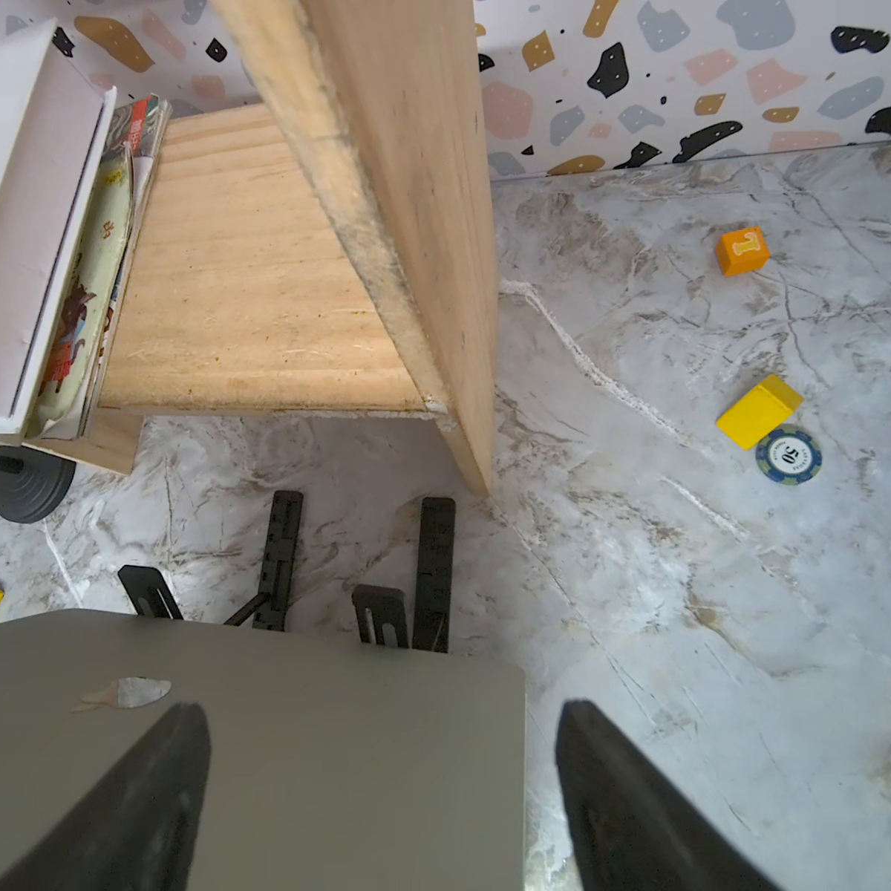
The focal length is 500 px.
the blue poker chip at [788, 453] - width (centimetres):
4
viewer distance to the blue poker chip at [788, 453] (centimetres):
38
